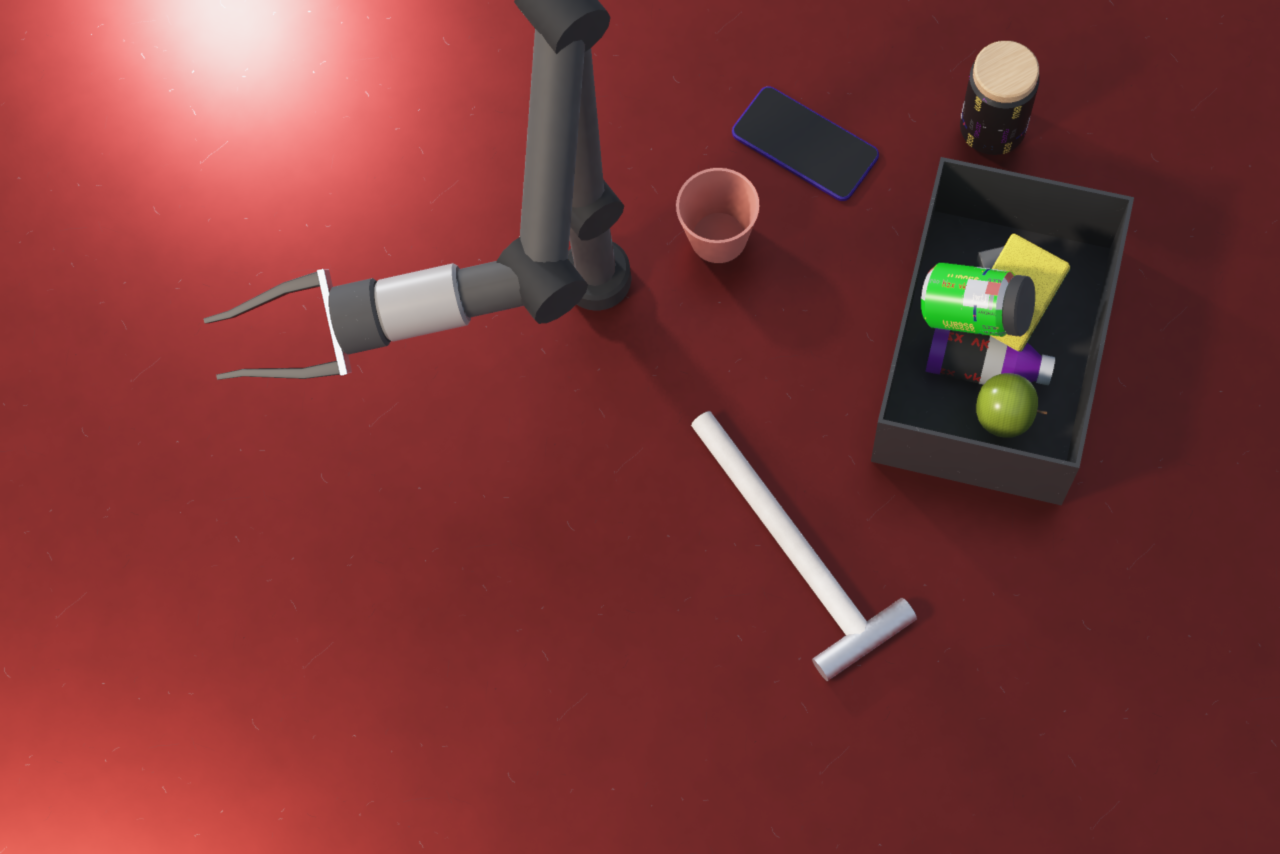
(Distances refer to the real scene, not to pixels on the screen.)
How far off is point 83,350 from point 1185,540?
118.4cm

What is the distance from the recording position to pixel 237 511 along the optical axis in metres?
2.133

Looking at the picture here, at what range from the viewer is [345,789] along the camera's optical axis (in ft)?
6.654

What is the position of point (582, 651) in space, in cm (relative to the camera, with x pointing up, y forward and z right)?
(-22.8, 206.4, -5.8)

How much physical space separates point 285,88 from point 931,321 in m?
0.793

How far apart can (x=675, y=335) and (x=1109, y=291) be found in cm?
45.5

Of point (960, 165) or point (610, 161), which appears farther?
point (610, 161)

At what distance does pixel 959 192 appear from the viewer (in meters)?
2.152

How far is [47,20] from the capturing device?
234.9 centimetres

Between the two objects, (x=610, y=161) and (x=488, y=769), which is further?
(x=610, y=161)

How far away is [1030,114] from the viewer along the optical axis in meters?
2.181

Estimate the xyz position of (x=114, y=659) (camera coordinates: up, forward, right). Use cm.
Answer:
(-23.9, 208.6, -53.9)

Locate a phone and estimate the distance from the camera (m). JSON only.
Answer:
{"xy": [805, 143], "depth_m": 2.237}

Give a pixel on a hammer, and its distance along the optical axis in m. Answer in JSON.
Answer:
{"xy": [806, 560], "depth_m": 2.058}

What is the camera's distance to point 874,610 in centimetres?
206.3

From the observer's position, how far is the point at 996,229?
2.196m

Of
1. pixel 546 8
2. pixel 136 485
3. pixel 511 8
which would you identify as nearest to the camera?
pixel 546 8

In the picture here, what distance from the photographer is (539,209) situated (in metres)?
1.724

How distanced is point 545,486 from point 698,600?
0.202 metres
